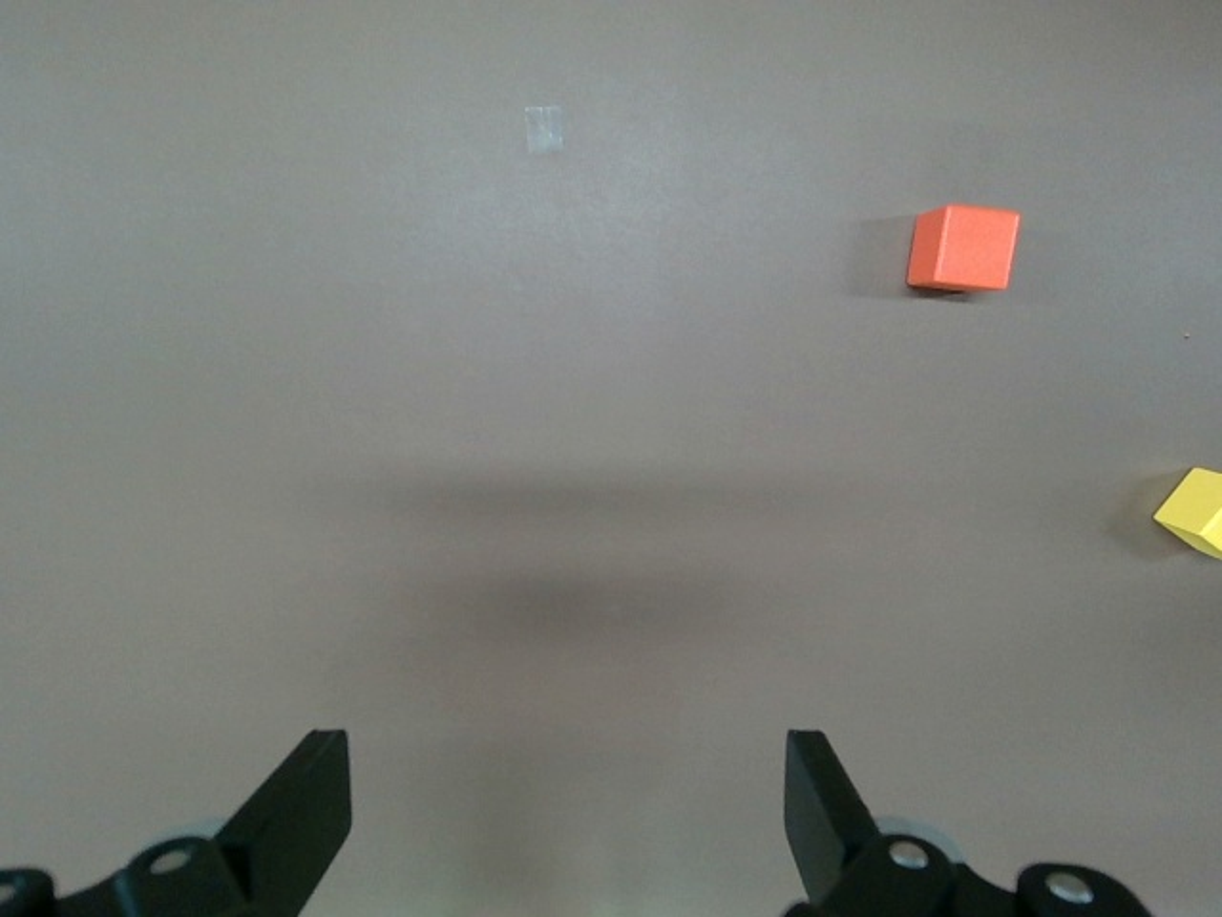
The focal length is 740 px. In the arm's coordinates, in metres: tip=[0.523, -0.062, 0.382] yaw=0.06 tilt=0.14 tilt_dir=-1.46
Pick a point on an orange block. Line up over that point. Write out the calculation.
Orange block: pixel (965, 243)
Spot straight below the gripper: (599, 434)
Offset right in the picture ≈ 0.240 m
Offset up in the picture ≈ 0.128 m
Picture right, in the arm's axes = (cos(yaw), sin(yaw)) = (cos(0.06), sin(0.06)) = (0.998, 0.060)
Picture up, in the arm's axes = (-sin(yaw), cos(yaw)) = (-0.060, 0.998)
Move = offset right * picture right + offset up * picture up = 0.240 * (0.998, 0.060) + 0.128 * (-0.060, 0.998) = (0.232, 0.142) m
Target = tip + move = (0.523, -0.062) + (0.232, 0.142) = (0.755, 0.080) m
Distance to move = sqrt(0.232^2 + 0.142^2) = 0.272 m
Lined up already (within 0.02 m)? 0.272 >= 0.02, so no
